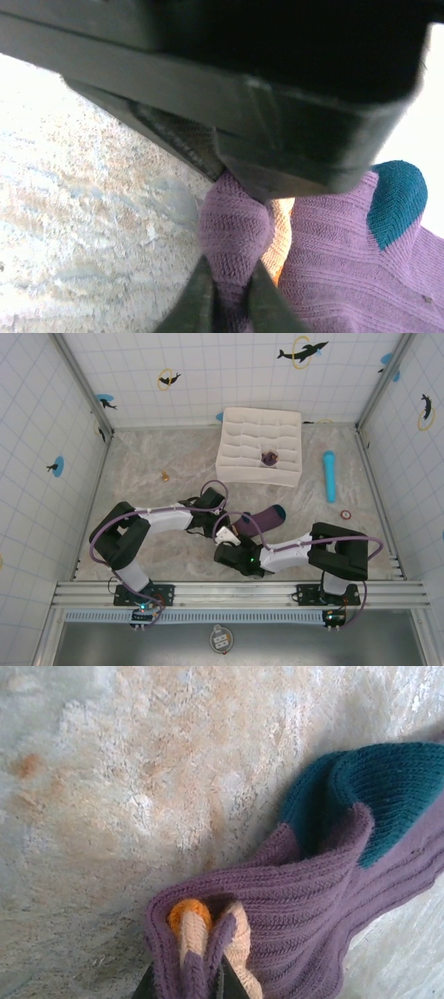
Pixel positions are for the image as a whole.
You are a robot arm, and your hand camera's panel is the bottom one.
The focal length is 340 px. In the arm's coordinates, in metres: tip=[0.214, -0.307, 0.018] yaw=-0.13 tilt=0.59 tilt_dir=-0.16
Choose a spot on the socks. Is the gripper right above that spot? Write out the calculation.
Socks: at (314, 908)
Where the gripper would land: (168, 943)
Error right in the image ≈ 0.037 m
Error up in the image ≈ 0.012 m
Image right, in the arm's axes = (cos(yaw), sin(yaw)) = (cos(-0.13), sin(-0.13)) = (0.992, -0.130)
Image up, in the arm's axes = (-sin(yaw), cos(yaw)) = (0.130, 0.992)
Move = error right × image right + error up × image up = 0.037 × (0.992, -0.130) + 0.012 × (0.130, 0.992) = (0.038, 0.007) m
Goal = tip + move = (0.214, -0.307) + (0.038, 0.007) = (0.252, -0.300) m
Length of the move = √(0.038² + 0.007²) = 0.039 m
Lined up (within 0.02 m)? 0.039 ≥ 0.02, so no
